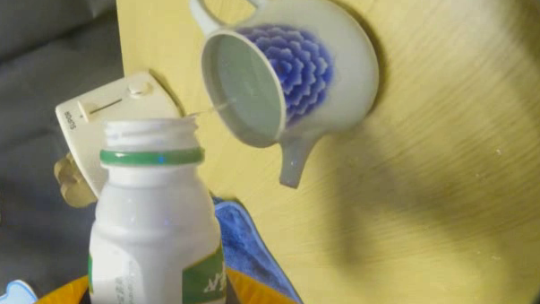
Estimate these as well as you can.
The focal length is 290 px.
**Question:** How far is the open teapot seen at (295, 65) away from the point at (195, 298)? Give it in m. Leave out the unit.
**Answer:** 0.11

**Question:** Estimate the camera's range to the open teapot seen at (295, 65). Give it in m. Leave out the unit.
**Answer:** 0.12

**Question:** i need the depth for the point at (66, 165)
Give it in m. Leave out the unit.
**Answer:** 0.35

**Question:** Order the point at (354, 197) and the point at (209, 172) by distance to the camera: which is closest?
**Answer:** point at (354, 197)

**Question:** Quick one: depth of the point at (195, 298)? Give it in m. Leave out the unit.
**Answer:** 0.09

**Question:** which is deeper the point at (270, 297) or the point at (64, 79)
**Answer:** point at (64, 79)

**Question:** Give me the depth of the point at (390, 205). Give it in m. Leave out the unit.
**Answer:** 0.19

